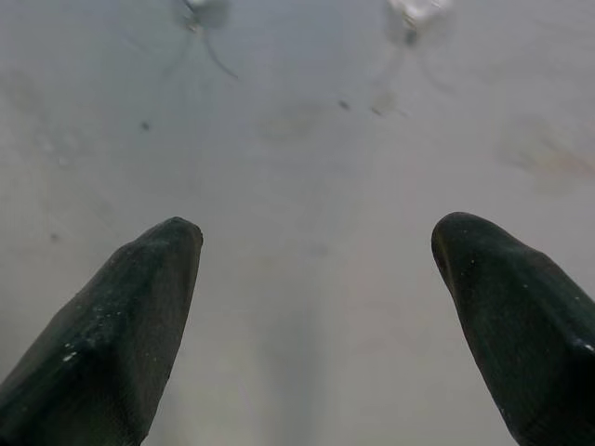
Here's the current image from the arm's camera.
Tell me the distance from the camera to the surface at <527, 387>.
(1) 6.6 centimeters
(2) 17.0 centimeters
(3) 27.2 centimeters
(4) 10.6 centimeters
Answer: (1)
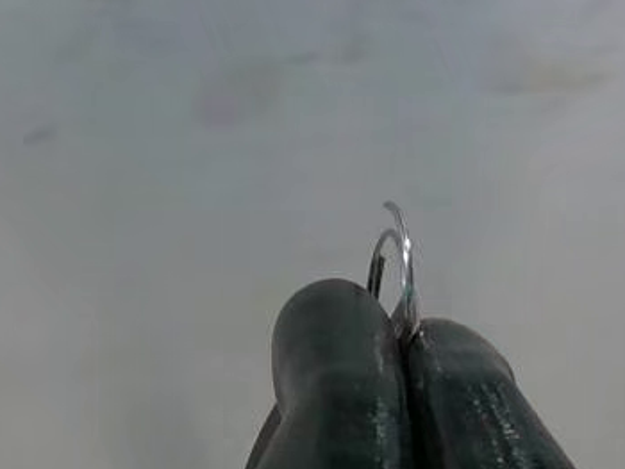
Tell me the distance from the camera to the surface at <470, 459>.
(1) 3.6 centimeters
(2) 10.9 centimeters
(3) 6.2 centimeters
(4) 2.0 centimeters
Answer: (3)
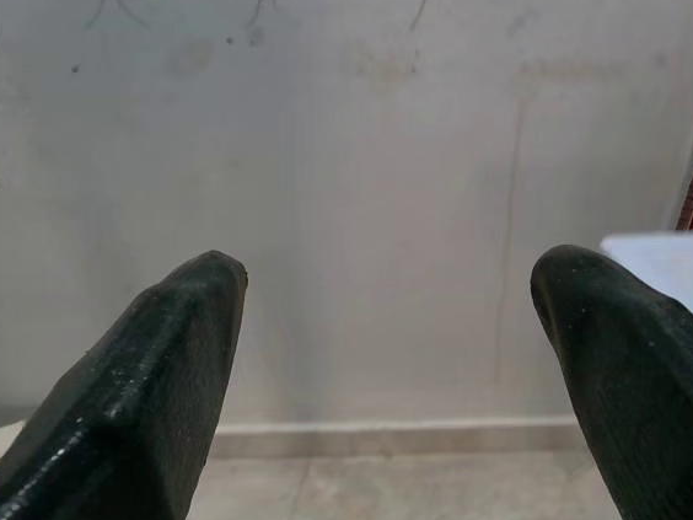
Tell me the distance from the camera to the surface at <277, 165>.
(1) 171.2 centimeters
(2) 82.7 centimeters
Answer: (2)
